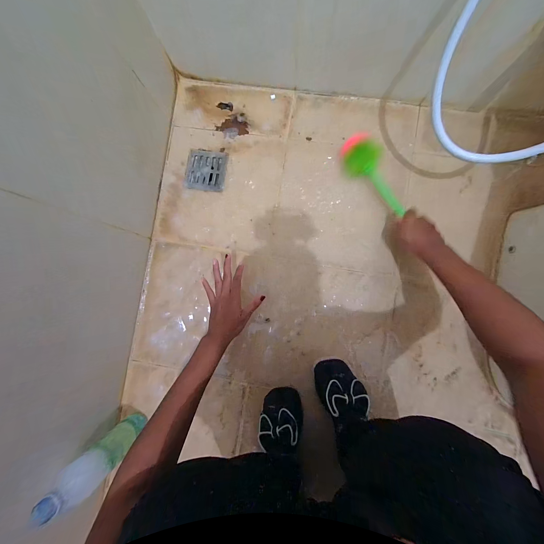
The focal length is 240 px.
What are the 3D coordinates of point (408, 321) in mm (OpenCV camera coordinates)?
(307, 111, 536)

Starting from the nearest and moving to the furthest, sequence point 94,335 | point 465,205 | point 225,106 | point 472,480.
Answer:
point 472,480 → point 94,335 → point 465,205 → point 225,106

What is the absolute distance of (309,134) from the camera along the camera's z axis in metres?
0.578

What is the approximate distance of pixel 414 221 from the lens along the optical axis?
1.464 ft

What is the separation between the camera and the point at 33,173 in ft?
1.059

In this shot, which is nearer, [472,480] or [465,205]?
[472,480]

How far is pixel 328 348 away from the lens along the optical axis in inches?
21.42

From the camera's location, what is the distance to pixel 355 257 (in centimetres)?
55.4

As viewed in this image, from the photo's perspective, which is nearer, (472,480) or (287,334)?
(472,480)

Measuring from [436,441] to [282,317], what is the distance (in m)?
0.347

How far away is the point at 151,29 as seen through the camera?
486mm

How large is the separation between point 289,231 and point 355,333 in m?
0.281

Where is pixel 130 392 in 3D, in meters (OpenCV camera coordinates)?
(-0.337, 0.286, 0.565)

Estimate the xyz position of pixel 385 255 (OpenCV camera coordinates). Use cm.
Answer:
(26.2, -3.8, 55.1)

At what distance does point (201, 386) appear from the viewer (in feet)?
1.250

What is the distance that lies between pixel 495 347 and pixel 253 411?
474mm

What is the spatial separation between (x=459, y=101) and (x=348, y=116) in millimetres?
238

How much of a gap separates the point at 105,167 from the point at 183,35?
13.36 inches

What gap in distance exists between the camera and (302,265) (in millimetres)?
565

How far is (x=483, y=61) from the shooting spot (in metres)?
0.446

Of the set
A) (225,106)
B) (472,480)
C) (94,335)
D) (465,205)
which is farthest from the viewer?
(225,106)

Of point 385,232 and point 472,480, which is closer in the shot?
point 472,480

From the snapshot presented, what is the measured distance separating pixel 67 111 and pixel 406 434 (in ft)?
2.557
